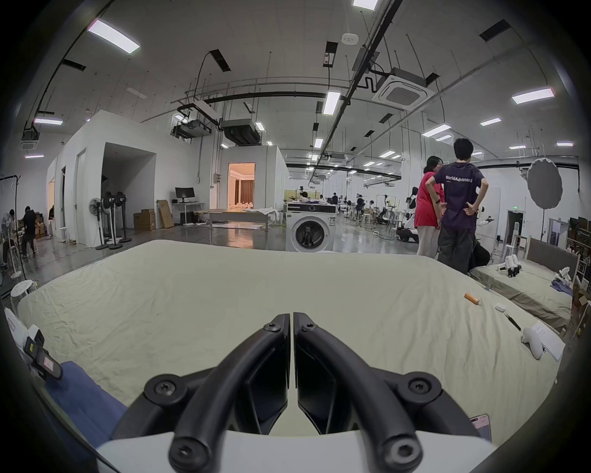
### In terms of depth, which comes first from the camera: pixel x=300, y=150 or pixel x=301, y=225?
pixel x=301, y=225

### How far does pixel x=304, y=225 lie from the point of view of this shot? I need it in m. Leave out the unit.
2.22

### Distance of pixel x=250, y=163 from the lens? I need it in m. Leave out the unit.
6.66

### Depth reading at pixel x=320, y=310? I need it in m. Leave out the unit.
0.47

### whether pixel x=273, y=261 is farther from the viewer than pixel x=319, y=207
no

